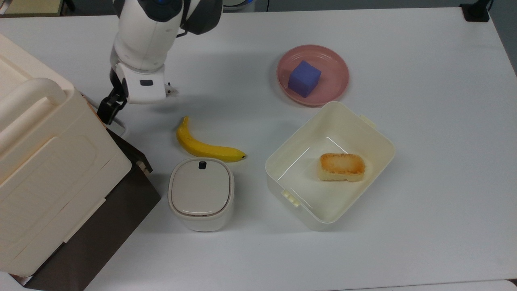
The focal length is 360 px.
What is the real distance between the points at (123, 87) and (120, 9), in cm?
12.6
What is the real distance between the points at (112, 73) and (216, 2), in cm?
22.9
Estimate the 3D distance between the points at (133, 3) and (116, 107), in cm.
26.9
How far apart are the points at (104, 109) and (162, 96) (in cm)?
14.0
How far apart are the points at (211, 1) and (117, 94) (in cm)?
25.2
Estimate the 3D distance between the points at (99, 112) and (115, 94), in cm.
4.6
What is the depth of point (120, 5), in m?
0.56
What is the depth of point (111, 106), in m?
0.68
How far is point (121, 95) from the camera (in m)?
0.69
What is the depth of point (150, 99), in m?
0.62
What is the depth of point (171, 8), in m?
0.52
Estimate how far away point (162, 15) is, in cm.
51.7
